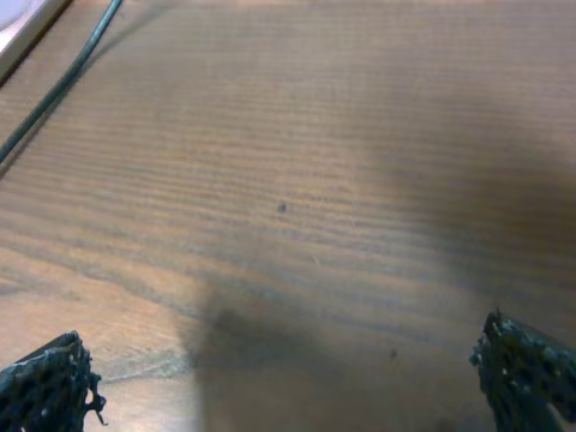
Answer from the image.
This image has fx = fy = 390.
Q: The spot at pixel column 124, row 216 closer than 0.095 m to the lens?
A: Nope
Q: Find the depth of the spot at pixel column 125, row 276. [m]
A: Close to 0.15 m.
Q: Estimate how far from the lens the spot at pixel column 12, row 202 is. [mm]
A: Depth: 174 mm.
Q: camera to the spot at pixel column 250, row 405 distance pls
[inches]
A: It's about 5 in away.
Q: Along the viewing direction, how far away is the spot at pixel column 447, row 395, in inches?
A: The camera is 5 in from the spot at pixel column 447, row 395.
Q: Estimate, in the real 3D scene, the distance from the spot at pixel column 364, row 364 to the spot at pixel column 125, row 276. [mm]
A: approx 95 mm
